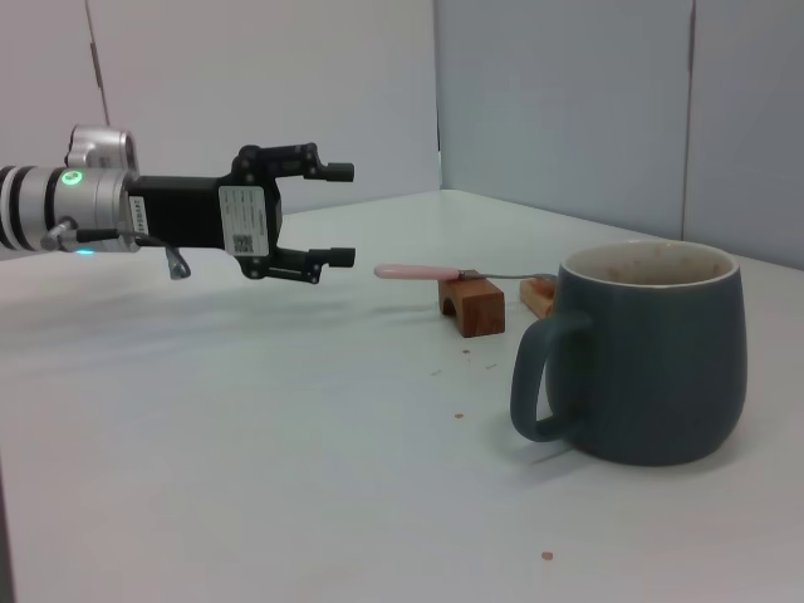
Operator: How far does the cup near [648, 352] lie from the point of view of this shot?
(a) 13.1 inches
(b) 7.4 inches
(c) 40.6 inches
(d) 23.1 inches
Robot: (a)
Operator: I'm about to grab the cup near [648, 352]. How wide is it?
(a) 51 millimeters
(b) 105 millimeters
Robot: (b)
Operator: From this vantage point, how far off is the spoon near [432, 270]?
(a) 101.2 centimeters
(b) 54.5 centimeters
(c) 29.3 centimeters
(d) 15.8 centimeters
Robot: (b)
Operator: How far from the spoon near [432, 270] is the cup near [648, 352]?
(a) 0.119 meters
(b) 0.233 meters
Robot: (b)
